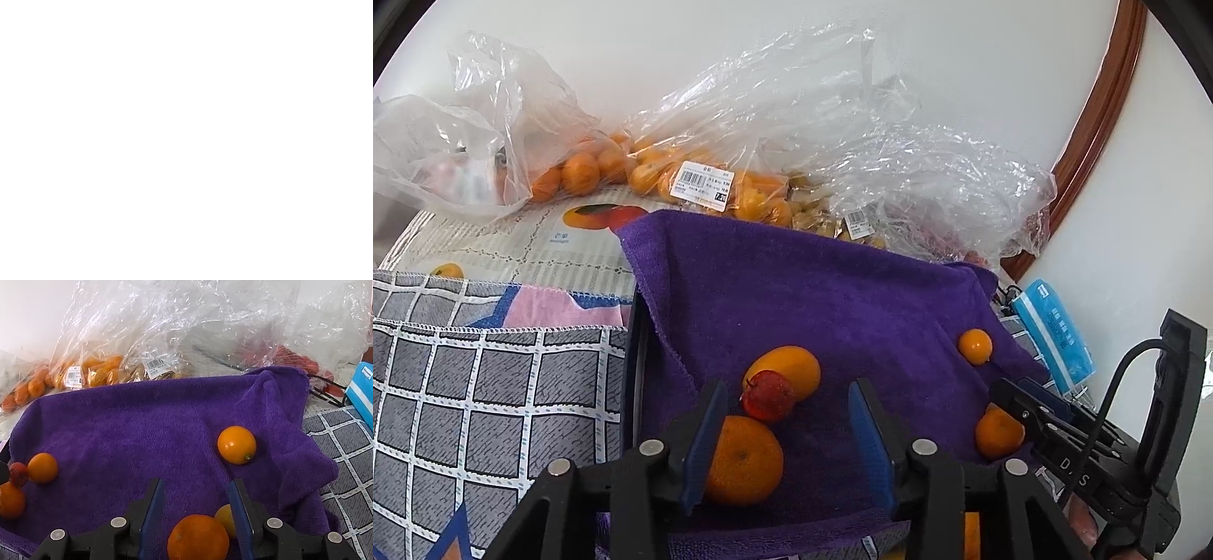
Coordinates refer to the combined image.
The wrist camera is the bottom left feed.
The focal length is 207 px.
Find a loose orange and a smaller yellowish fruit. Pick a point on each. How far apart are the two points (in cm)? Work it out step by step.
Loose orange: pixel (237, 444), depth ~ 16.8 cm
Smaller yellowish fruit: pixel (225, 520), depth ~ 12.5 cm
Offset across the image ~ 4.9 cm
Depth offset = 16.8 - 12.5 = 4.3 cm
Total distance = sqrt(offset across the image**2 + depth offset**2) = sqrt(4.9**2 + 4.3**2) = 6.5 cm
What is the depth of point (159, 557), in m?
0.125
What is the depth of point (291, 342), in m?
0.283
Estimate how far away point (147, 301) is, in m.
0.272
